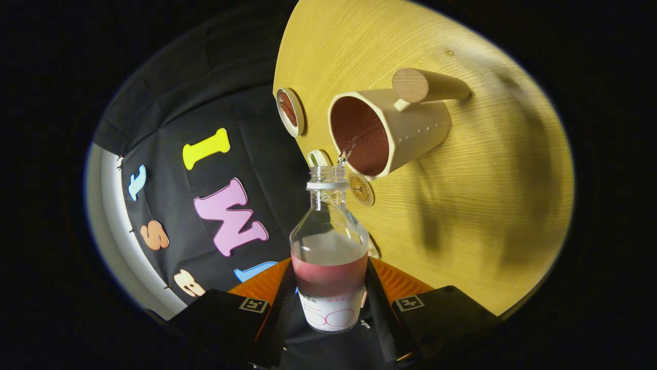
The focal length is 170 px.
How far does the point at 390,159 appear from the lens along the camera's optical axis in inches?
4.21

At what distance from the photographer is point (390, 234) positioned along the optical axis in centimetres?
38.1

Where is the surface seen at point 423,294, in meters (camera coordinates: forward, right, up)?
(0.067, 0.051, -0.067)

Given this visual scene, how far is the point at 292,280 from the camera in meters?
0.116

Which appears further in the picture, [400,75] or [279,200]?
[279,200]

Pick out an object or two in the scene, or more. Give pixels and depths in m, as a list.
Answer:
- bottle [329, 257]: 0.101 m

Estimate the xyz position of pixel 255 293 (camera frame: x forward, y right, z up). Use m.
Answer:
(0.079, -0.048, -0.073)

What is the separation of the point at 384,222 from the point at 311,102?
0.410m

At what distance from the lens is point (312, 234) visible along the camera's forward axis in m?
0.108

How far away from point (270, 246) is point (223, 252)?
0.268m

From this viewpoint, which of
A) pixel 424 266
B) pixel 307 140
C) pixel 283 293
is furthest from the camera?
pixel 307 140

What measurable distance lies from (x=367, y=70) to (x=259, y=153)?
705 mm

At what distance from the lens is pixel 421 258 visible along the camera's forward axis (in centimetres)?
31.1

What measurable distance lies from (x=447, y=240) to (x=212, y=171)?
953 mm

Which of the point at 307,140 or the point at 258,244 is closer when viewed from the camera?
the point at 307,140

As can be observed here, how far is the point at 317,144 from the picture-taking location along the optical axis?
0.521m

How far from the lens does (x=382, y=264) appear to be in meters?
0.125

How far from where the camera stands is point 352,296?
109mm
